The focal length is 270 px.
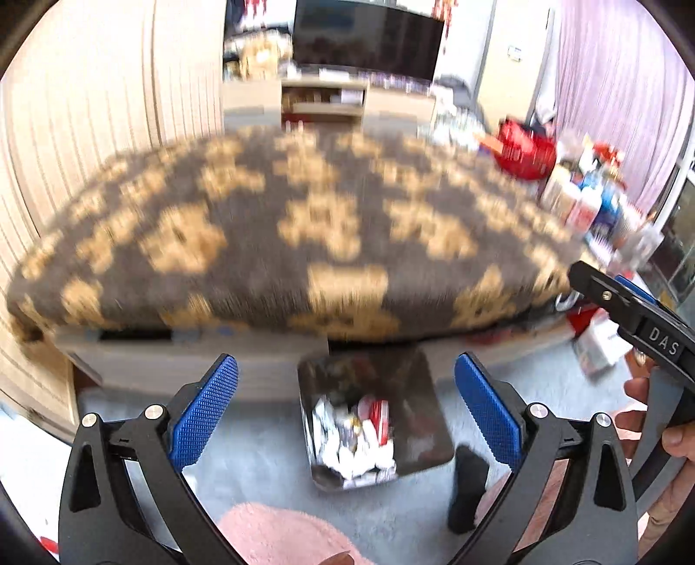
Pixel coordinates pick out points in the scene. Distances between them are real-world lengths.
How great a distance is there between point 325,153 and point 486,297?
0.40m

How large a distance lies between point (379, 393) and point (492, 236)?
0.37m

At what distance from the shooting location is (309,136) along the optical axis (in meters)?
0.56

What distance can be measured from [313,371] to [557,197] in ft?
2.17

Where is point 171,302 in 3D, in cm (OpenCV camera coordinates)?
(-17.5, 2.2, 22.2)

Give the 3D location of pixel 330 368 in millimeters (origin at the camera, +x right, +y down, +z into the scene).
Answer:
(-26, 126, 367)

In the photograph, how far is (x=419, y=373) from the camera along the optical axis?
14.70 inches

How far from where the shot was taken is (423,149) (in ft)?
1.95

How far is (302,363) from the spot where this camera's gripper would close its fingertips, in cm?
25.9

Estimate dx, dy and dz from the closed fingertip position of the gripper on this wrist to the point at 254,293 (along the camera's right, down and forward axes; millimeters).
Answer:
(-89, -23, 110)

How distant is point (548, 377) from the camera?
628mm

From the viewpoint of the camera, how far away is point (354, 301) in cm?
26.2

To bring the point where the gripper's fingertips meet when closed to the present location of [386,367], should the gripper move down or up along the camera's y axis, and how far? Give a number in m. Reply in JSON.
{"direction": "down", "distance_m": 0.093}

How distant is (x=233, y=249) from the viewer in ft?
0.89

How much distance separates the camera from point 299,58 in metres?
1.34

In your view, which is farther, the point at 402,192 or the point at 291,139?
the point at 291,139

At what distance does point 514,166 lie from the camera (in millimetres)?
576

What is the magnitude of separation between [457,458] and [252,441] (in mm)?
457

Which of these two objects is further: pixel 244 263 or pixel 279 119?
pixel 279 119

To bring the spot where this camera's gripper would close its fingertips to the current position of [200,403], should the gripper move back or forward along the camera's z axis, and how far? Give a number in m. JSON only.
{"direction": "back", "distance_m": 0.050}

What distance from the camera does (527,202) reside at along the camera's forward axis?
48.4 centimetres

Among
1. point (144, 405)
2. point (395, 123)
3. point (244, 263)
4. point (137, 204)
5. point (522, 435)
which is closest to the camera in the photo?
point (522, 435)

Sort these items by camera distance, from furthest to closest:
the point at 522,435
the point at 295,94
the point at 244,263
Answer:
1. the point at 295,94
2. the point at 244,263
3. the point at 522,435

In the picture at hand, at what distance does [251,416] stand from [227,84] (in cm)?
168.1

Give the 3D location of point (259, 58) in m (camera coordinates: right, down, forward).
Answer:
(-0.533, -1.326, 1.122)

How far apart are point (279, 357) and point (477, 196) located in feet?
1.45
